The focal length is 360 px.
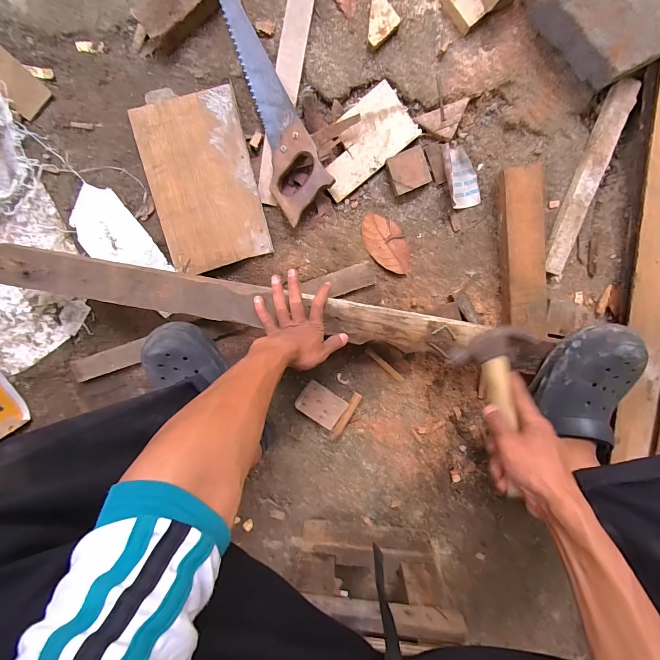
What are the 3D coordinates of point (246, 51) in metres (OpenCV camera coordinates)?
(-0.130, -0.432, 0.555)

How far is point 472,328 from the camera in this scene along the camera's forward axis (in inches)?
21.43

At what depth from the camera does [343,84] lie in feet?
1.86

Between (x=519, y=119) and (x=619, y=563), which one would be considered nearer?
(x=619, y=563)

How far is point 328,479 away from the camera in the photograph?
0.66 m

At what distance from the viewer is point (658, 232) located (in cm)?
55.9

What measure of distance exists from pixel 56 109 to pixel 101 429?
568 millimetres

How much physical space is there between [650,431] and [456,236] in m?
0.46

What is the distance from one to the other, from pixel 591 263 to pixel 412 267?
299 mm

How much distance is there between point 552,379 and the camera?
516 mm

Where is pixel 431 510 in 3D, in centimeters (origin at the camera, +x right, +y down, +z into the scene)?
(19.4, 34.7, 68.7)

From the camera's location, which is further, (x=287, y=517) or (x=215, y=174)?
(x=287, y=517)

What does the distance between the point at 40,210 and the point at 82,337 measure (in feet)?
0.73

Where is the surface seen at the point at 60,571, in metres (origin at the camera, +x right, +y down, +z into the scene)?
(-0.148, 0.132, 0.196)

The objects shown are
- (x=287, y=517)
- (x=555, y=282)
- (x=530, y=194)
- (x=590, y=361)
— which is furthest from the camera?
(x=287, y=517)

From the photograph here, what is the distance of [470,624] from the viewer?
702 mm

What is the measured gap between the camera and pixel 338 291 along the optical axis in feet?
1.87

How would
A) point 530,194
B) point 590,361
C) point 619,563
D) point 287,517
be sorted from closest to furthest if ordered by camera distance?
point 619,563 < point 590,361 < point 530,194 < point 287,517

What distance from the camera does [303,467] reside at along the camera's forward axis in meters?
0.67

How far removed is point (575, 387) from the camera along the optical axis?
494 millimetres

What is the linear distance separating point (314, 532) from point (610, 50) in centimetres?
85.7

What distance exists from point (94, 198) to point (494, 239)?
0.67 meters

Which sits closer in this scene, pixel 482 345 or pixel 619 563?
pixel 619 563
